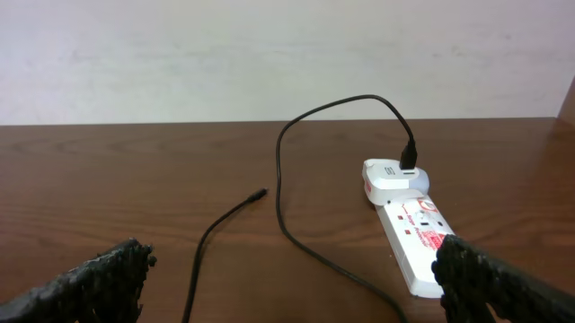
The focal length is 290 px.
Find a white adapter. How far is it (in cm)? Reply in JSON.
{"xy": [416, 227], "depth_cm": 30.8}
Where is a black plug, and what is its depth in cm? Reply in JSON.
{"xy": [408, 161], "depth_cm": 34.0}
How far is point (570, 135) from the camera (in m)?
0.529
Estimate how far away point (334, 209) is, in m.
0.373
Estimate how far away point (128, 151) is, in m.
0.528
